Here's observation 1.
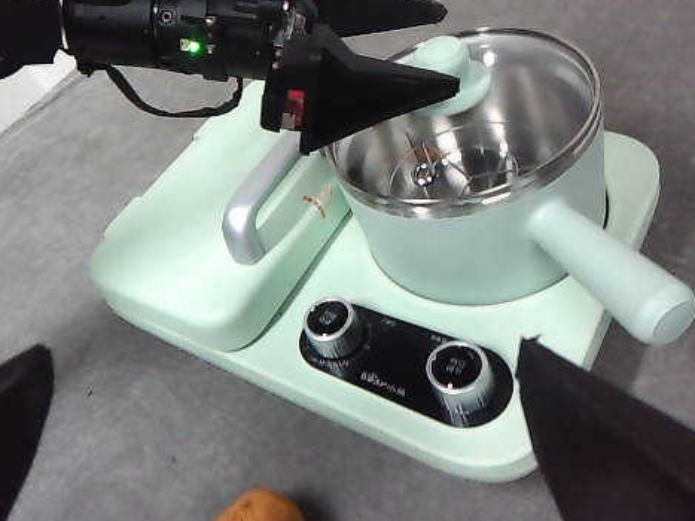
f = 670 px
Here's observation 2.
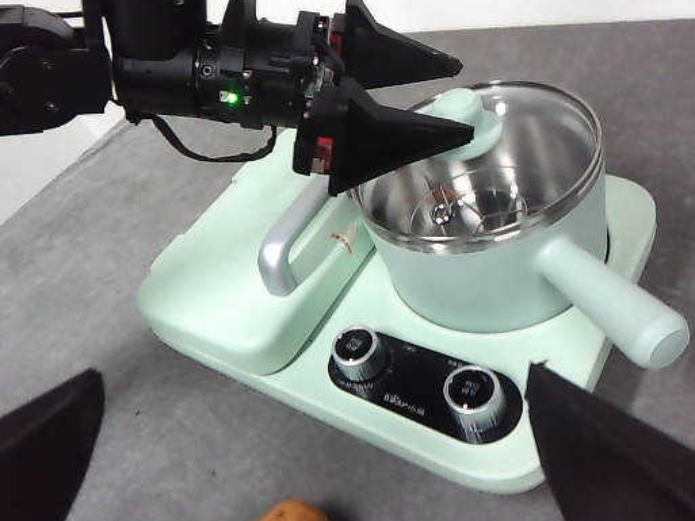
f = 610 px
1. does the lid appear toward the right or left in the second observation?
Right
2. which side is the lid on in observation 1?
Right
